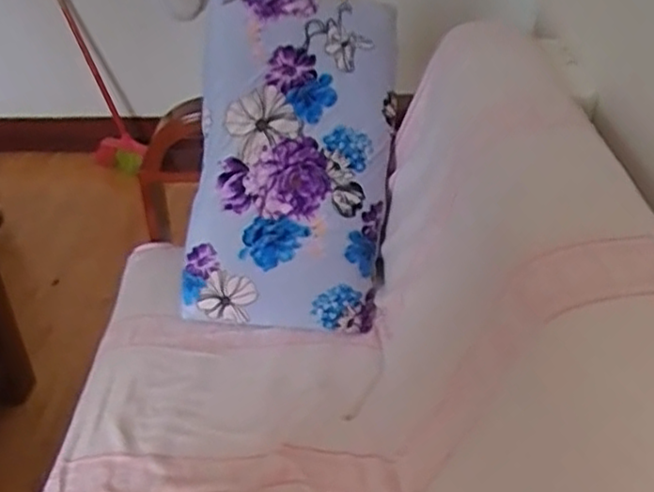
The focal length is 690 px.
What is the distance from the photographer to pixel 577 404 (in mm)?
615

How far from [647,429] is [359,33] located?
932mm

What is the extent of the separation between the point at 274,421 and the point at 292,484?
0.124 metres

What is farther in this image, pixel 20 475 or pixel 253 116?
pixel 20 475

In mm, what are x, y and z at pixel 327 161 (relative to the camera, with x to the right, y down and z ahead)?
(1, -155, 1264)

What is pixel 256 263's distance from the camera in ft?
4.095

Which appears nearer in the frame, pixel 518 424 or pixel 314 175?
pixel 518 424

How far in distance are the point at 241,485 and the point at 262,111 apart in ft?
2.189

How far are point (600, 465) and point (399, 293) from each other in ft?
1.868

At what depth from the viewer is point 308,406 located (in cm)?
110.9

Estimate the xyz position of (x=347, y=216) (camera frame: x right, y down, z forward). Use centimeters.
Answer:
(3.7, -5.3, 126.1)

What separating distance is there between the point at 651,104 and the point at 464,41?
31.9cm

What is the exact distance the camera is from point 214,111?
1323mm

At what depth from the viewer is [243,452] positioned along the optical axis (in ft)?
3.376

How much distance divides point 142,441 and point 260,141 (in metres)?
0.572

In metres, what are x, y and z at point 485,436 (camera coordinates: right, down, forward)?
(0.170, 0.204, 0.737)

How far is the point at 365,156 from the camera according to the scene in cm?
127.8

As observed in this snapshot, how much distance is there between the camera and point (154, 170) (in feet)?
4.876

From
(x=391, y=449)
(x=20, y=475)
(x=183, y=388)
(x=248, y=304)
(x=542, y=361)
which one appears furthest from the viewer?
(x=20, y=475)

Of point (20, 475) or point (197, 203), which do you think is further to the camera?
point (20, 475)

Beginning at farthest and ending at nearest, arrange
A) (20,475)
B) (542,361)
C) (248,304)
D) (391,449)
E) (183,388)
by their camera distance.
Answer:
(20,475)
(248,304)
(183,388)
(391,449)
(542,361)

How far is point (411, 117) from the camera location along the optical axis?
1314 millimetres

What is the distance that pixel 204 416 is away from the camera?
1088 millimetres
